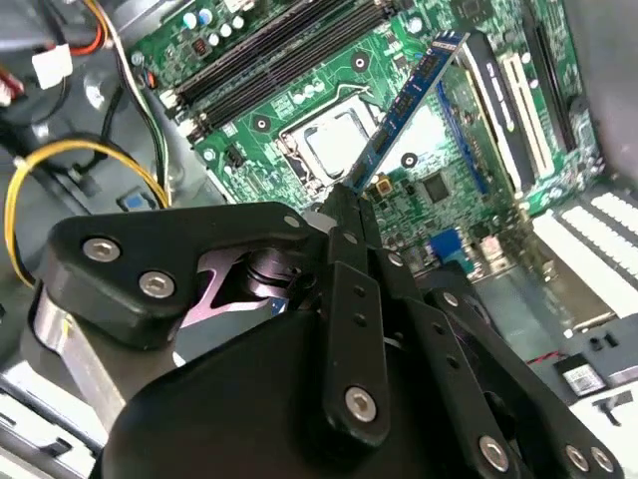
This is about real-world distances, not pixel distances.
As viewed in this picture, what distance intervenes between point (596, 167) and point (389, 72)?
0.170m

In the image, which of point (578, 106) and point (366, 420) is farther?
point (578, 106)

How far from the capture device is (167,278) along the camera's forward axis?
7.7 cm

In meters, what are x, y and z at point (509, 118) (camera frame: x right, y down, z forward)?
(0.097, -0.060, 0.198)

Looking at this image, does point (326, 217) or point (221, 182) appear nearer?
point (326, 217)

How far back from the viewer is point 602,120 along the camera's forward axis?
257 millimetres

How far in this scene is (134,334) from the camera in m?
0.071

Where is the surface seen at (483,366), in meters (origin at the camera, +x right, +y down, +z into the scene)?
(0.045, 0.035, 0.105)

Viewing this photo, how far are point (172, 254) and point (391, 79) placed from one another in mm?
216

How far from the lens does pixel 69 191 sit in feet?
0.985

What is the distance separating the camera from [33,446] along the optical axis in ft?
0.632

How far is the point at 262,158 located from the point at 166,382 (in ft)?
0.760

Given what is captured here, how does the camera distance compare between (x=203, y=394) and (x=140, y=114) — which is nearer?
(x=203, y=394)

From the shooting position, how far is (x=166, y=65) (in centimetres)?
24.7

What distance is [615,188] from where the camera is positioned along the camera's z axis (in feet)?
0.915

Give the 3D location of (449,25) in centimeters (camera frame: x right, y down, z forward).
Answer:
(8.0, -12.8, 23.8)

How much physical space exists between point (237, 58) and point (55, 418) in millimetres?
220

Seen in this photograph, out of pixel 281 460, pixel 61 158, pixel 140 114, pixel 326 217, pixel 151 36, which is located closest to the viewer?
pixel 281 460

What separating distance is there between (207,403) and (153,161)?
26.2 centimetres

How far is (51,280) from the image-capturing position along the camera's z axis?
0.071 meters

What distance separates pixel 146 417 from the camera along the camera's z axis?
5.5cm

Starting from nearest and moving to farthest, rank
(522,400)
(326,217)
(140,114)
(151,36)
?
1. (522,400)
2. (326,217)
3. (151,36)
4. (140,114)
